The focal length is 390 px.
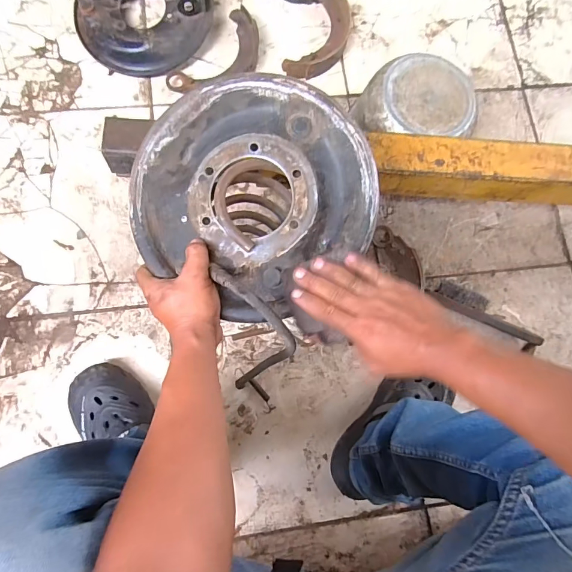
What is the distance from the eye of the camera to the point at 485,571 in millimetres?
307

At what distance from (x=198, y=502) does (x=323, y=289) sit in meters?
0.232

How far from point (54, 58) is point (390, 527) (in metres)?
1.073

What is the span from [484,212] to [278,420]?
0.589 metres

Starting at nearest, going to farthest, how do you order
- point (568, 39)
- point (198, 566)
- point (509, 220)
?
1. point (198, 566)
2. point (509, 220)
3. point (568, 39)

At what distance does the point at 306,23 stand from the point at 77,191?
0.591 metres

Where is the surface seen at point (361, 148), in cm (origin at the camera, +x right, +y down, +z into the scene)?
(8.0, -14.6, 43.8)

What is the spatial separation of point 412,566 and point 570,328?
2.146ft

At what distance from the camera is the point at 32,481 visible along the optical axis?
26.2cm

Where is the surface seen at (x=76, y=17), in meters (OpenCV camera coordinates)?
(-0.413, -0.526, 0.778)

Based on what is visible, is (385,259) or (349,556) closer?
(349,556)

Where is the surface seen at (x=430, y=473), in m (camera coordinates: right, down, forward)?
(0.179, 0.236, 0.488)

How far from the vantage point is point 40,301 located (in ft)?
2.158

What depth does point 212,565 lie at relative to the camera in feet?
0.771

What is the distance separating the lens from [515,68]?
36.39 inches

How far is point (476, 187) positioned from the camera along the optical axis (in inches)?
26.70

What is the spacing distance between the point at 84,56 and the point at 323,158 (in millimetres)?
623

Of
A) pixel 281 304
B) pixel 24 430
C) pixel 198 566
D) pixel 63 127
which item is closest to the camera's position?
pixel 198 566

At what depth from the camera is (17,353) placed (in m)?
0.632

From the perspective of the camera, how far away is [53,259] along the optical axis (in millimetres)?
677

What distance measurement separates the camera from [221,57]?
816 mm

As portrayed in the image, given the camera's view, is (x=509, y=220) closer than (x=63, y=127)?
No

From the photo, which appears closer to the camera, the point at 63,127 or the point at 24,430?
the point at 24,430
